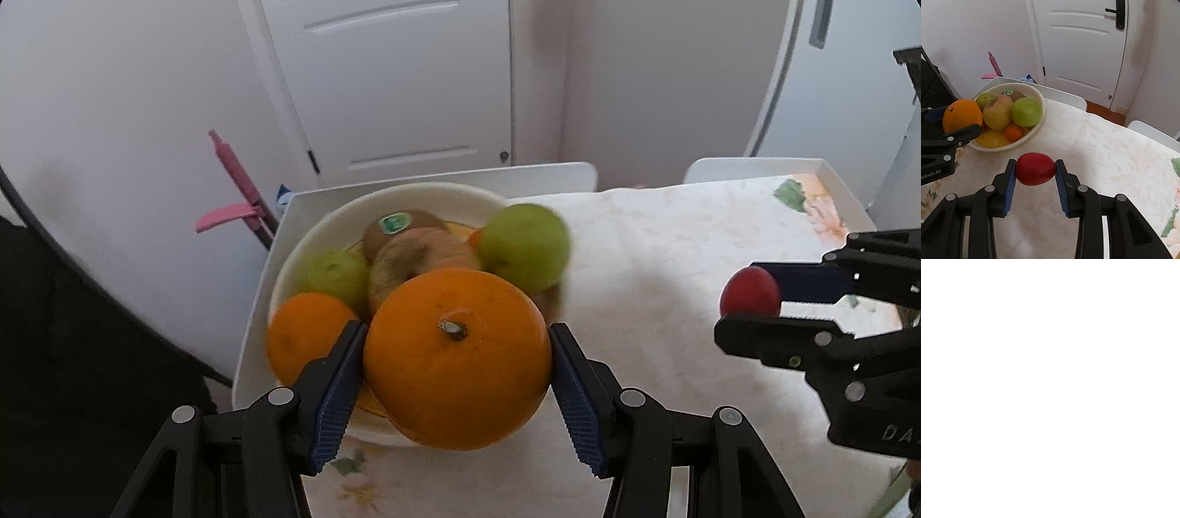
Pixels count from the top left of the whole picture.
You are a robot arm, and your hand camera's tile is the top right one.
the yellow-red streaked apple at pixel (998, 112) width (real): 6.8 cm
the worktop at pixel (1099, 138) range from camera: 23.7 cm
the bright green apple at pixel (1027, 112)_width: 5.3 cm
